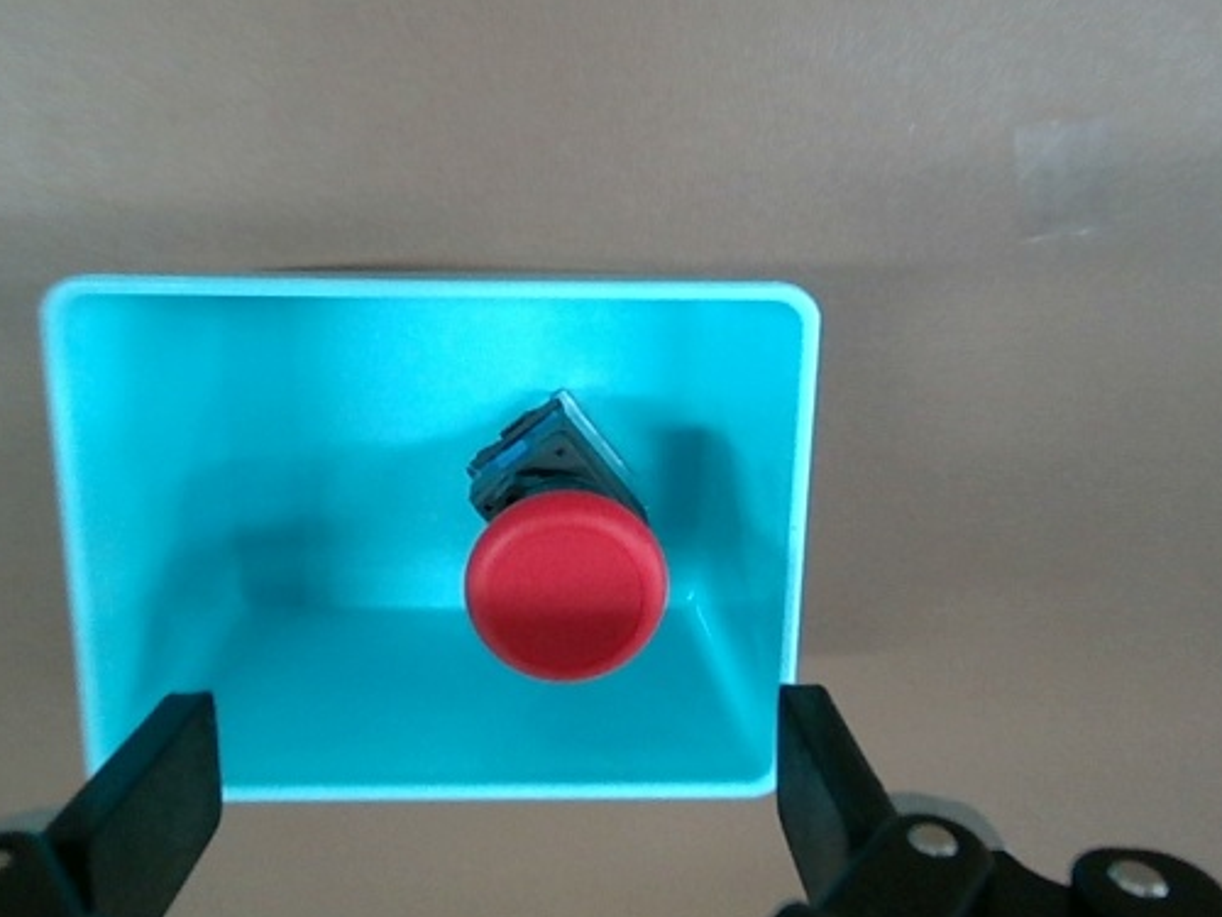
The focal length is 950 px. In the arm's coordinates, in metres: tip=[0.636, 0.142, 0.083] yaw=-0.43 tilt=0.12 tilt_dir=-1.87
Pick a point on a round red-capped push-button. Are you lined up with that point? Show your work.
Round red-capped push-button: at (560, 590)
Spot straight below the gripper: (506, 665)
Offset right in the picture: about 0.011 m
Offset up in the picture: about 0.015 m
Picture right, in the arm's axes = (cos(yaw), sin(yaw)) = (cos(-0.43), sin(-0.43)) = (0.909, -0.417)
Picture up, in the arm's axes = (-sin(yaw), cos(yaw)) = (0.417, 0.909)
Move = offset right * picture right + offset up * picture up = 0.011 * (0.909, -0.417) + 0.015 * (0.417, 0.909) = (0.016, 0.009) m
Target = tip + move = (0.636, 0.142) + (0.016, 0.009) = (0.652, 0.151) m
Distance to move = sqrt(0.016^2 + 0.009^2) = 0.018 m
Lined up (within 0.02 m)? 0.018 < 0.02, so yes
